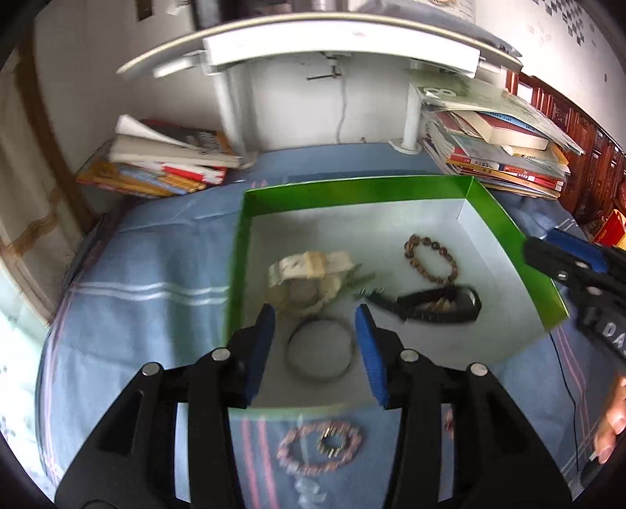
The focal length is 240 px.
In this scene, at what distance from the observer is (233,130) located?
37.0cm

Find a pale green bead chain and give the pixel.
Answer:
[362,284]

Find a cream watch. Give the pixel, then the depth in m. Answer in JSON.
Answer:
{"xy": [305, 270], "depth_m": 0.179}

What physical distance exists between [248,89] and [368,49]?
327 millimetres

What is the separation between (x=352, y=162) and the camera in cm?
40.8

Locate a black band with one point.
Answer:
(430, 304)

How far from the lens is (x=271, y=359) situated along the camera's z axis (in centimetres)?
18.5

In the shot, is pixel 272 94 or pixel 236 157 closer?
pixel 236 157

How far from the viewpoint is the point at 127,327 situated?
0.677 feet

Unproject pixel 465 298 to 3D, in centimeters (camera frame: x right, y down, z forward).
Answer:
(13.8, 4.5, 18.4)

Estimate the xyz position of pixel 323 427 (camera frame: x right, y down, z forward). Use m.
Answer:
(0.008, 0.136, 0.146)

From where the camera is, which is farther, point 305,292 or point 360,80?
point 360,80

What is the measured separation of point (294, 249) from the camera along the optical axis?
26.2 centimetres

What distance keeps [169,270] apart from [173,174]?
0.173m

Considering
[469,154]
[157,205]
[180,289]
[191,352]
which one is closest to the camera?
[191,352]

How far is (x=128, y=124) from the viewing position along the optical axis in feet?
0.737

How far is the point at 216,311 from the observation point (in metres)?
0.221

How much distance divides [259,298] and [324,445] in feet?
0.444

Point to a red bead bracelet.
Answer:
(321, 443)

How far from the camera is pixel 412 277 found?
0.233 metres

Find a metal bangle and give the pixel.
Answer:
(319, 349)

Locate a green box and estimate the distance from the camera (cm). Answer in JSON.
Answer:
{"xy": [509, 223], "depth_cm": 18.8}

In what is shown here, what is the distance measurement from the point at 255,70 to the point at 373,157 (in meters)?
0.281
